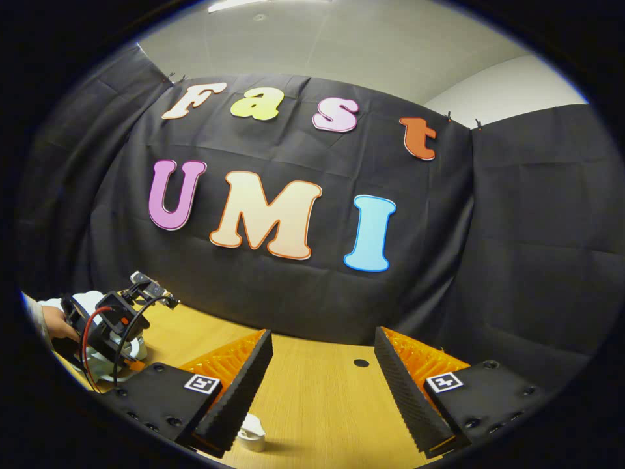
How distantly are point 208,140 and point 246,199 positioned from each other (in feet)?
1.226

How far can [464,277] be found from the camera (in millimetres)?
734

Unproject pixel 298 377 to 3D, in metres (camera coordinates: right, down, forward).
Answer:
(-0.047, 0.453, 0.454)

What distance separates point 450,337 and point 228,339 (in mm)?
914

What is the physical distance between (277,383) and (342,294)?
41.0 cm

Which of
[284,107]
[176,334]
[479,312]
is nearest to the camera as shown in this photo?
[176,334]

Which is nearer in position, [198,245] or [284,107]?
[198,245]

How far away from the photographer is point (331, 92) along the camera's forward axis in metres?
0.790

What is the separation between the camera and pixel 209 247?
0.674m

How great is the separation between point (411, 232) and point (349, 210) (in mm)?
263

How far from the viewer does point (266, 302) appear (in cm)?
68.8

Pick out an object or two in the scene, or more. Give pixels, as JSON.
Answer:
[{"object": "suitcase", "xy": [105, 361]}, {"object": "small white cap-topped bottle", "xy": [250, 435]}]

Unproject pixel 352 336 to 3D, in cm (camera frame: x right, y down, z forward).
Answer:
(15.0, 44.7, 70.6)

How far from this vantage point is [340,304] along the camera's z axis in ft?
2.288

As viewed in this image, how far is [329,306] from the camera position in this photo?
0.695 m

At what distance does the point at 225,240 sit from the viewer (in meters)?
0.675

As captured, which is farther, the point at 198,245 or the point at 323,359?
the point at 198,245

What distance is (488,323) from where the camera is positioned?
0.527 m
